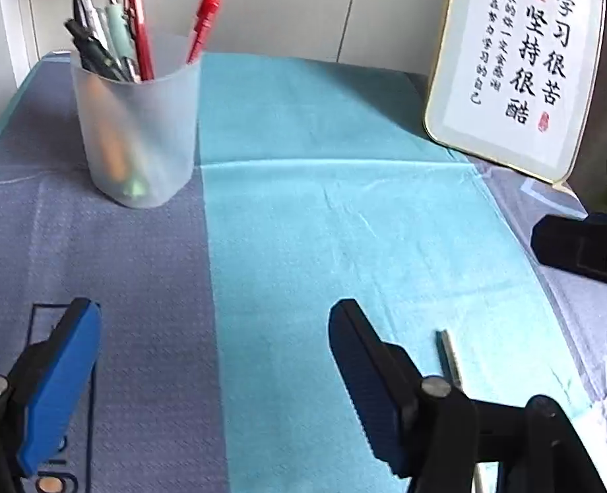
In camera coordinates, the surface at [418, 361] has a depth of 8.9 inches.
The image puts the surface at [10, 298] at a depth of 7.1 inches.
The surface at [322, 434] sits 7.4 inches from the camera.
The surface at [322, 213] and the surface at [430, 6] sit about 21.2 inches from each other.
The distance between the lens and the surface at [322, 213] is 11.1 inches.
